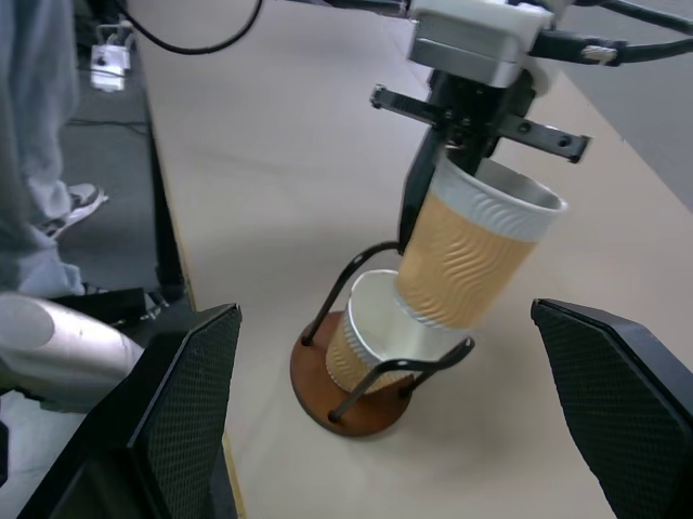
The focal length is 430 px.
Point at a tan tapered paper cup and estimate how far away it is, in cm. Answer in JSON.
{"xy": [482, 222], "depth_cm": 20.8}
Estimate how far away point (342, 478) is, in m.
0.306
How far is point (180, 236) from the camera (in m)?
0.381
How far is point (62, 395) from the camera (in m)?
0.429
